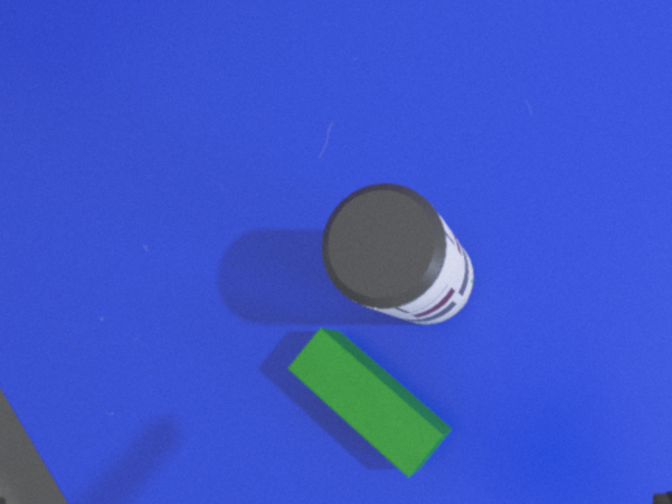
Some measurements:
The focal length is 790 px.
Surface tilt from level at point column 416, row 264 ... 0°
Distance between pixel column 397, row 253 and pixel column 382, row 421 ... 120 millimetres
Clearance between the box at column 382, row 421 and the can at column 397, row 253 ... 30 millimetres
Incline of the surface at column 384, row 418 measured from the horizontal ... 0°
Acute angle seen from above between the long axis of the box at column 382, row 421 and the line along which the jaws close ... 40°
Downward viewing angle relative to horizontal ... 73°
